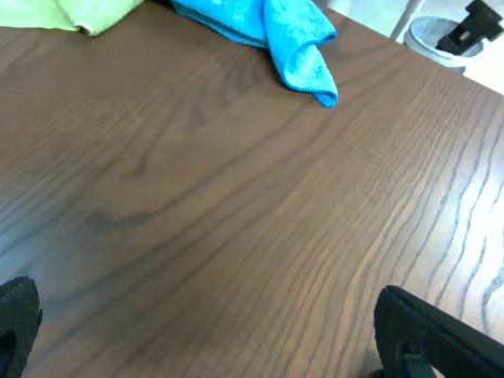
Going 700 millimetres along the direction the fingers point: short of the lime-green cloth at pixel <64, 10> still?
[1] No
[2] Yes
1
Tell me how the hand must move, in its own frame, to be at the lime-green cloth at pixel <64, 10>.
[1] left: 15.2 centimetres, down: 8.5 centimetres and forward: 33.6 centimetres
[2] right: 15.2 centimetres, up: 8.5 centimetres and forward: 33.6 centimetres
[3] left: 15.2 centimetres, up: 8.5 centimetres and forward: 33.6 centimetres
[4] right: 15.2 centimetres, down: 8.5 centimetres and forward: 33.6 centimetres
3
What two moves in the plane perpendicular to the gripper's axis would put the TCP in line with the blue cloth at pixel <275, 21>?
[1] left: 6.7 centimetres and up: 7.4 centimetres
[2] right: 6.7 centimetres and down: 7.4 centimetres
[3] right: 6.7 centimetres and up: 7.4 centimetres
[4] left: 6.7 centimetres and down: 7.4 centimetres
3
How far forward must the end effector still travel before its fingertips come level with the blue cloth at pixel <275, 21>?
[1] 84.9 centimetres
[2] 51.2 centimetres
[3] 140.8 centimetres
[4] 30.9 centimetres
4
